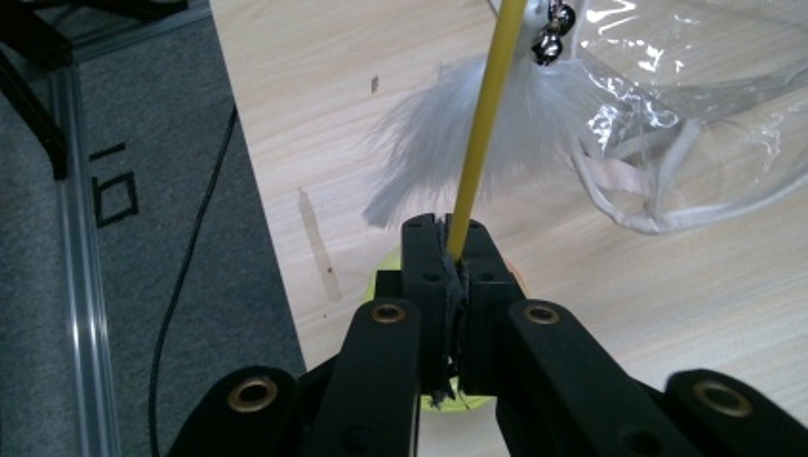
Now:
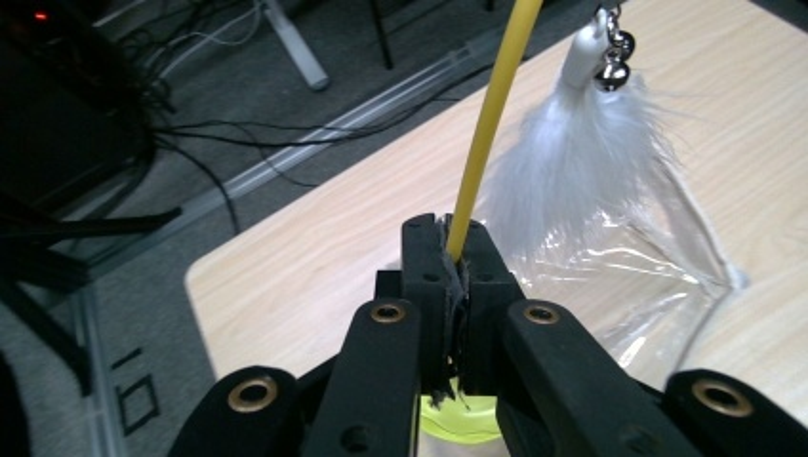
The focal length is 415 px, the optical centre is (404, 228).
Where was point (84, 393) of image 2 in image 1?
[58, 177]
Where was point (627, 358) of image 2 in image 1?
[772, 117]
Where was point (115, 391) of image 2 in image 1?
[91, 182]
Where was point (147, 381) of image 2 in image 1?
[128, 178]
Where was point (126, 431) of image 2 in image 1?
[101, 223]
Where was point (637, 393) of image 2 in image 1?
on the gripper
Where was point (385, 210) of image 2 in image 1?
out of view
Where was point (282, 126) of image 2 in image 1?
out of view
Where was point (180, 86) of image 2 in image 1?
out of view
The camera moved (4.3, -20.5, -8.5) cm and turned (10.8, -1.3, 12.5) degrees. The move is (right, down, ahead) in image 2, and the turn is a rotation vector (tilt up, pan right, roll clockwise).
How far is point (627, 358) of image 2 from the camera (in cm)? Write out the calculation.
Match in image 1: (772, 117)
Lens distortion: small
Corrected for the turn = (772, 117) rotated by (-10.8, 1.3, -12.5) degrees = (747, 121)
Shift in y = 121 − 358 = -237 px
Pixels from centre = 121 − 228 = -107 px
Depth = (focal length × move down − pixels from centre × move ahead) ÷ shift = (415 × (-20.5) − (-107) × (-8.5)) ÷ (-237) = (-8507.5 − 909.5) ÷ (-237) = -9417 ÷ (-237) = 39.7 cm
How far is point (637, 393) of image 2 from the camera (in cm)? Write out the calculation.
Match in image 1: it moves with the camera, so can't triangulate
Depth by eye ≈ 5.5 cm
